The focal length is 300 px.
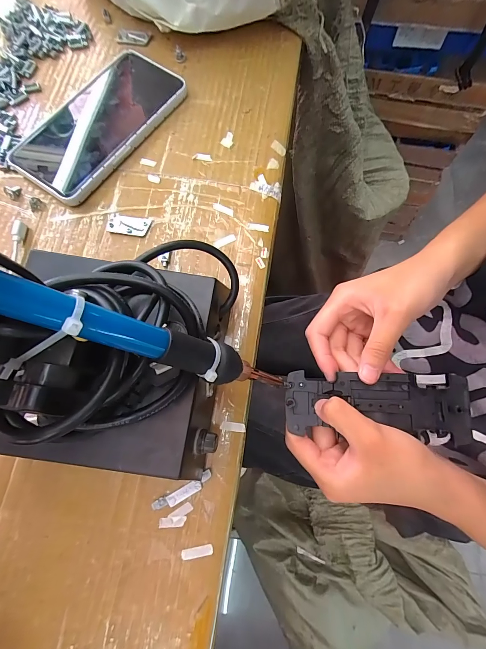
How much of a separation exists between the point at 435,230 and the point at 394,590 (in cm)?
117.8

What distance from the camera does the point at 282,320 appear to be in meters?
0.447

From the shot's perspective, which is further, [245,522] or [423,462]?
[245,522]

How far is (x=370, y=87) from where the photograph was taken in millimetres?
671

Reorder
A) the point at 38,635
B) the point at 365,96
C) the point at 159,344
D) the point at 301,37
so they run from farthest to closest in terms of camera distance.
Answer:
1. the point at 365,96
2. the point at 301,37
3. the point at 38,635
4. the point at 159,344

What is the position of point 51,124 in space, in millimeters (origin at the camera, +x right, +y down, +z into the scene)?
(-172, -180, 267)

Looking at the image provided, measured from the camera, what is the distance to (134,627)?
7.48 inches

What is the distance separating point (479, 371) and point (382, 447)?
0.502 feet

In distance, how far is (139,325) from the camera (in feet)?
0.431

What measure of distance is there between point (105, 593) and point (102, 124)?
0.368 m

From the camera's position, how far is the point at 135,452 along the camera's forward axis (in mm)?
169

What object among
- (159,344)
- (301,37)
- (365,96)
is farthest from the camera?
(365,96)

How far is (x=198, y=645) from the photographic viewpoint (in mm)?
189

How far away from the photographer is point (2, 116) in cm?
28.3

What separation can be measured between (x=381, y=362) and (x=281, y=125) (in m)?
0.242

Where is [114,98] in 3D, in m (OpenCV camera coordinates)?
(-0.121, -0.212, 0.278)

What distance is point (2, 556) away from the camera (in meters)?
0.198

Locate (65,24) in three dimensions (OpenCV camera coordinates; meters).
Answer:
(-0.186, -0.314, 0.311)

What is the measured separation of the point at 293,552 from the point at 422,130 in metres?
1.107

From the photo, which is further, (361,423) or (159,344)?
(361,423)

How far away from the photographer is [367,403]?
220mm

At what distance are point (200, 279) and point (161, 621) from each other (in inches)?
8.61

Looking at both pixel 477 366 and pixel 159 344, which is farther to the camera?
pixel 477 366
